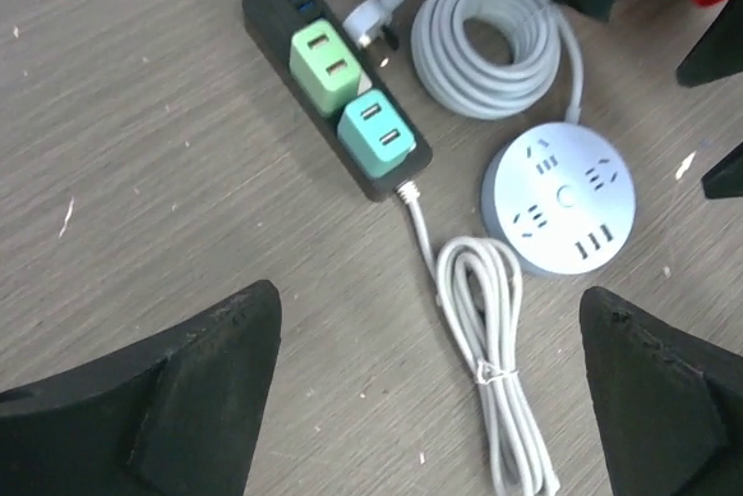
What is the current distance between the fingertips and the plug at 375,136?
Answer:
About 180 mm.
